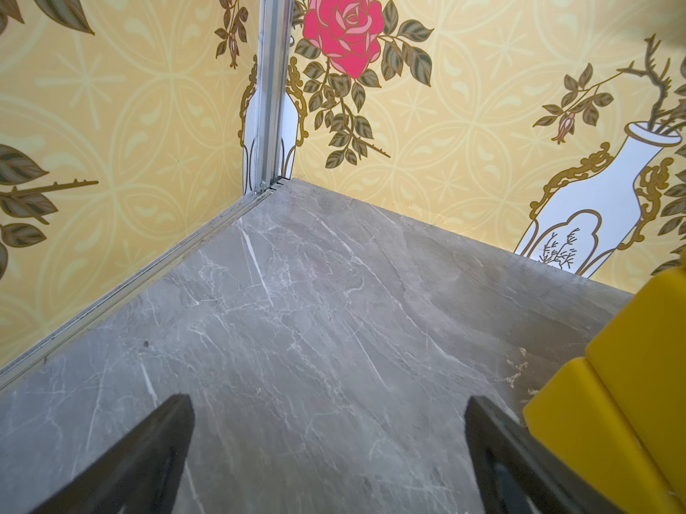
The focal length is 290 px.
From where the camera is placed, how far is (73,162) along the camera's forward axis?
223 millimetres

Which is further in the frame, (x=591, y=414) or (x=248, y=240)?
(x=248, y=240)

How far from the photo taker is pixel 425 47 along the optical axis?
0.411 meters

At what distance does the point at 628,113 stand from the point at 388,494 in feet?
1.685

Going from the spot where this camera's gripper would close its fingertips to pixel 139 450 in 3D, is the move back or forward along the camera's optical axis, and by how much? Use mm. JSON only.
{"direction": "back", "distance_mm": 23}

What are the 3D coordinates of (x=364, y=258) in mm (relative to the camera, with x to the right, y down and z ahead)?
(26, 1, 378)

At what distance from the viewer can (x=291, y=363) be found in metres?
0.236

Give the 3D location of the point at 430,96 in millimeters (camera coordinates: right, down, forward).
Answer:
(131, -228, 438)

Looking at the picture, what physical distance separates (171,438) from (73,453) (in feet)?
0.446

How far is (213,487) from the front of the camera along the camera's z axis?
163 mm

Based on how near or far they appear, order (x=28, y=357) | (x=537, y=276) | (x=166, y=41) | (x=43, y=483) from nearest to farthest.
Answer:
(x=43, y=483), (x=28, y=357), (x=166, y=41), (x=537, y=276)

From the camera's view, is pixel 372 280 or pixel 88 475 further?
pixel 372 280

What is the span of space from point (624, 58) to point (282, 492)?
56.4 cm

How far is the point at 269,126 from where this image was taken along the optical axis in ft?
1.586

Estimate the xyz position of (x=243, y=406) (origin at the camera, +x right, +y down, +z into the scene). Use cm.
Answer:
(-7.1, 9.9, 20.1)

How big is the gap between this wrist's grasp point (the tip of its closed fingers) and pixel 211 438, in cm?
13.0

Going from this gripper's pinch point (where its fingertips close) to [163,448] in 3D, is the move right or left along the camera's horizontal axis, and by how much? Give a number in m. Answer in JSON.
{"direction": "left", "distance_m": 0.047}

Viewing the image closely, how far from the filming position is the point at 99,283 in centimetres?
28.3

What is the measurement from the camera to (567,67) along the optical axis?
0.390m

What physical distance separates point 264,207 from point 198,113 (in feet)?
0.461

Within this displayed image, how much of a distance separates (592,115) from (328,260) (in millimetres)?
401

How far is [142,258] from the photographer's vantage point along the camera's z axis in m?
0.328

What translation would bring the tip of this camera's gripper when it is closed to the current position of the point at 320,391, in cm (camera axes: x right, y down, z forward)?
(-1.2, 4.9, 12.8)

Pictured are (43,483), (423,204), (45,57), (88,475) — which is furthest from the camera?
(423,204)

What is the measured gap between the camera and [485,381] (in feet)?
0.889

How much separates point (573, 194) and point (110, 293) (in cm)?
63.5

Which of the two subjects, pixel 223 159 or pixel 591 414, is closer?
pixel 591 414
